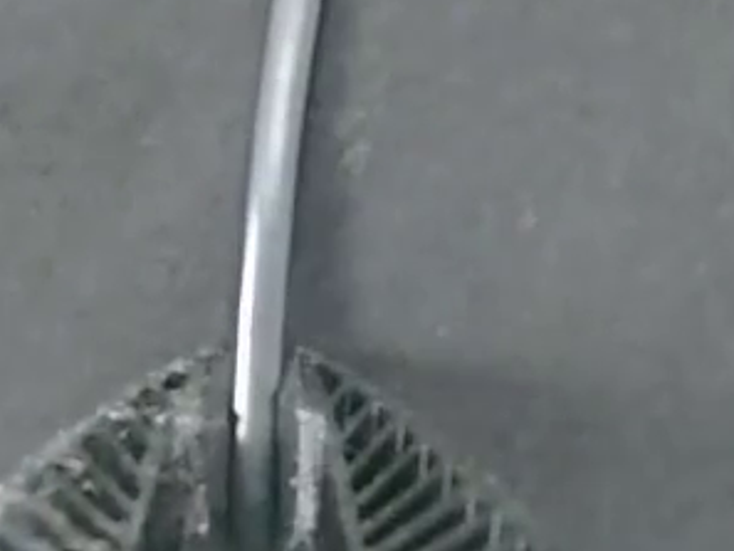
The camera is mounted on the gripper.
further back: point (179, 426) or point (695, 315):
point (695, 315)
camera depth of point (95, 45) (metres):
0.135
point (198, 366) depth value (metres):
0.128
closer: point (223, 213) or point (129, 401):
point (129, 401)
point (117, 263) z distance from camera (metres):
0.141
